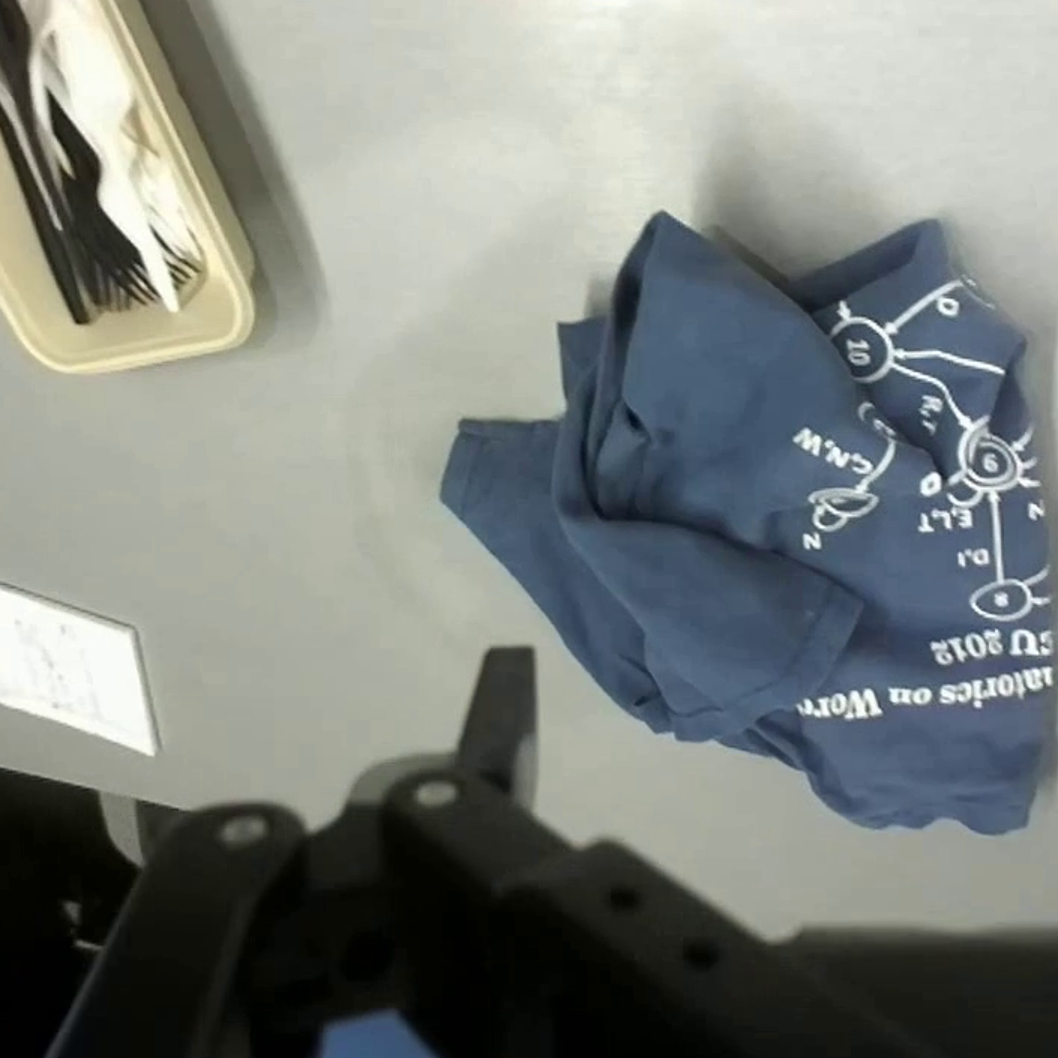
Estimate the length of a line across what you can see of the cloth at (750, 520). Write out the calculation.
Physical size ~ 29.1 cm
Edges: (453, 510), (1047, 530)
Apparent size = sqrt((1047 - 453)**2 + (530 - 510)**2) = 594 px
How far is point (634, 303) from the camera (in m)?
0.445
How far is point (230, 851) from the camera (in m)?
0.104
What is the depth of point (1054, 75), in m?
0.400
